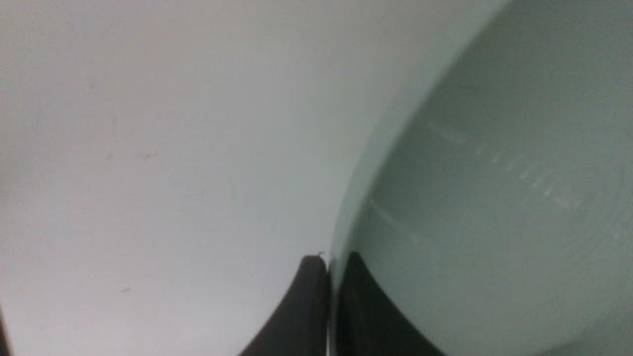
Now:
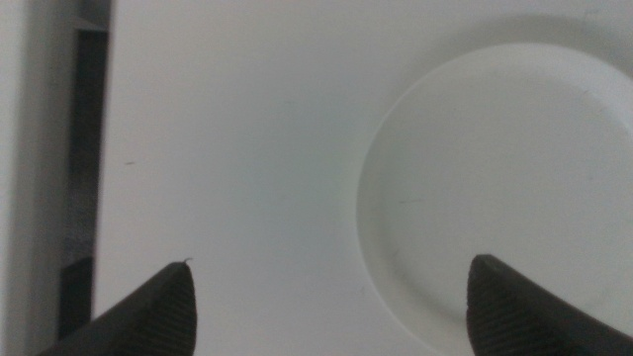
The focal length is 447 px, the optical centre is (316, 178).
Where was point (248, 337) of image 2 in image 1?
out of view
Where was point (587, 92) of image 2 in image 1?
out of view
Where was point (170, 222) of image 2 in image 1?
out of view
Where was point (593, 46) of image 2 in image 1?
out of view
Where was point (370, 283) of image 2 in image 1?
out of view
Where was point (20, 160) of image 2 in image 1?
out of view
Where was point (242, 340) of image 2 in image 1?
out of view
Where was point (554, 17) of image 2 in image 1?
out of view
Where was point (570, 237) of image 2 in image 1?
out of view
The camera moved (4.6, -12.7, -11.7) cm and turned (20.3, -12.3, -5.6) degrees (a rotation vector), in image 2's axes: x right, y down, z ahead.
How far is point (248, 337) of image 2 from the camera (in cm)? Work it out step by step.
Same point in image 1: out of view, so can't triangulate
Depth by eye: about 28.3 cm
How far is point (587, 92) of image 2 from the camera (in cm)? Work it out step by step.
Same point in image 1: out of view, so can't triangulate
Depth by eye: about 26.6 cm
